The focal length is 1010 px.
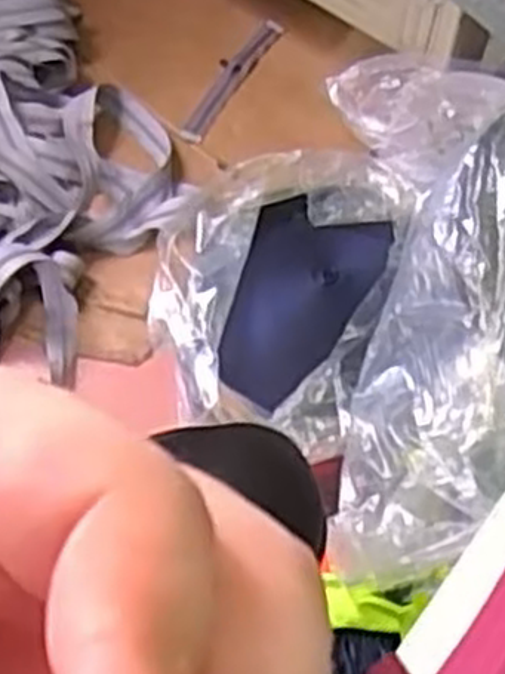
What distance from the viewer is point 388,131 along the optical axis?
1.125 metres

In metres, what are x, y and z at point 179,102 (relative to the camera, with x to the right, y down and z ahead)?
(-0.108, -0.345, 1.471)

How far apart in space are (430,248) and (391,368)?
0.106 m

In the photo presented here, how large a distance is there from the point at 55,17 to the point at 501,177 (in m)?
0.762

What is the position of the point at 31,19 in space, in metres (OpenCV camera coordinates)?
(-0.292, -0.417, 1.311)

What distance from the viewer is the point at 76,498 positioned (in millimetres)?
135

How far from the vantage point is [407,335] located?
0.847 metres

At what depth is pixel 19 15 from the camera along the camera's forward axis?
130.5cm

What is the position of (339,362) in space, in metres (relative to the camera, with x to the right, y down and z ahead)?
(0.084, 0.022, 0.978)

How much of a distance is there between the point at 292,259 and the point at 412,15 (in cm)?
36.1

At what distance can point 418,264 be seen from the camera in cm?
84.6

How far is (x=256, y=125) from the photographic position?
1356 millimetres

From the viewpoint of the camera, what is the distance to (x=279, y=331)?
41.44 inches

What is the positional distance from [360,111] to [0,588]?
106.4 cm

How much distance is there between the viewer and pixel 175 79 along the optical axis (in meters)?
1.471

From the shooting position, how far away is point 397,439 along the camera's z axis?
2.653ft
